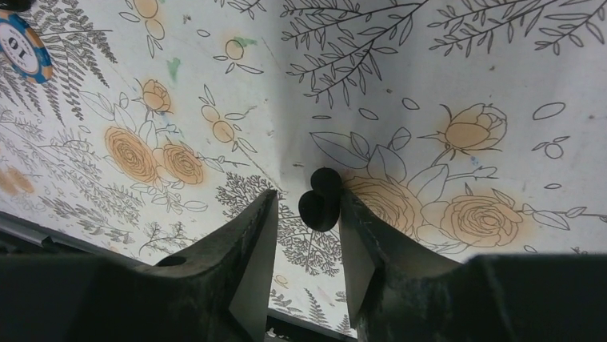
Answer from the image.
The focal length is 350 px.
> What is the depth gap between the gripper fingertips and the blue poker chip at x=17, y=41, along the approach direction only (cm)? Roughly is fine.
8 cm
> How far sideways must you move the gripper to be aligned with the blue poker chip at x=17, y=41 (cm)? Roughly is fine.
16 cm left
